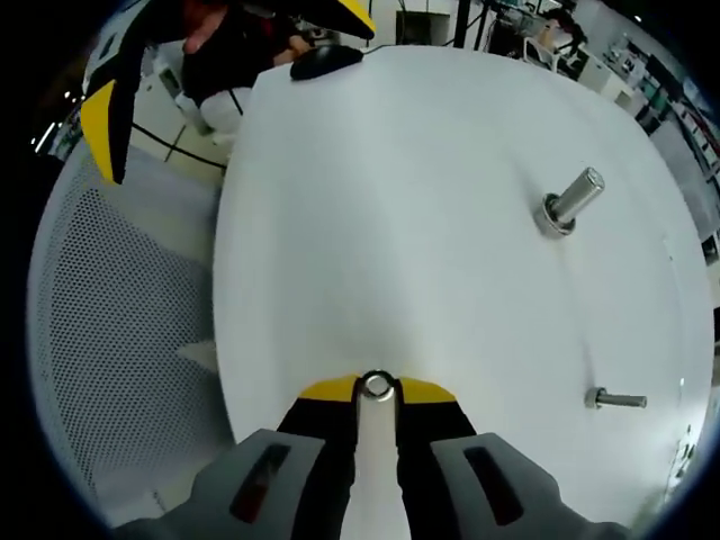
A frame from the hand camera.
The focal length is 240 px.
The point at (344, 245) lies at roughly 15.5 cm from the camera.
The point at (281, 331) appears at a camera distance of 14.0 cm.
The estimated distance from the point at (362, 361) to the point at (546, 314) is 12.9 cm.
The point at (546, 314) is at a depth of 13.2 cm.
